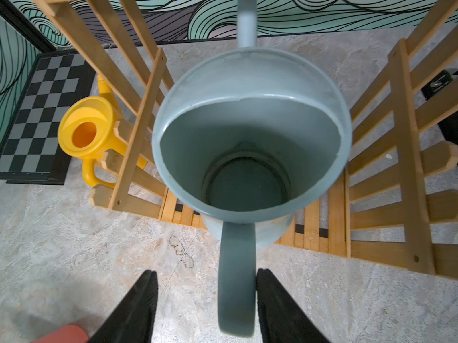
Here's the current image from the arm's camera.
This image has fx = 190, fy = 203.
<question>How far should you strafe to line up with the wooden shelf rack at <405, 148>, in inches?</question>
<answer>right by 7.3 in</answer>
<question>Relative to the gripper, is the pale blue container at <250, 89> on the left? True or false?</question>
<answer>false</answer>
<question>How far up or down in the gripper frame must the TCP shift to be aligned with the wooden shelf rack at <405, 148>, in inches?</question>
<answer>up by 1.0 in</answer>
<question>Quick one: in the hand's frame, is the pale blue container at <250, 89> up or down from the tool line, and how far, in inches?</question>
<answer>up by 3.0 in</answer>
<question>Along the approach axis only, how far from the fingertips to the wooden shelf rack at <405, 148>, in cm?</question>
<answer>about 10.6 cm</answer>
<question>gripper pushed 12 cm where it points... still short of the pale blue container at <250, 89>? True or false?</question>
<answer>false</answer>
